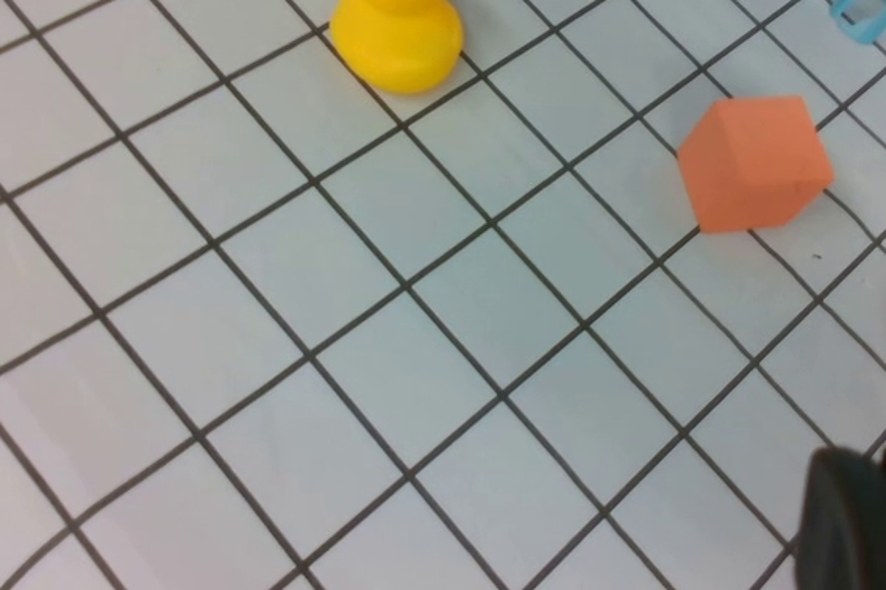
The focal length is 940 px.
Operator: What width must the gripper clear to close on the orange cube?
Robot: 5.1cm
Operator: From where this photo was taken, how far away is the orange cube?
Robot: 33.1cm
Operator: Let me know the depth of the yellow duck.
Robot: 33.6cm
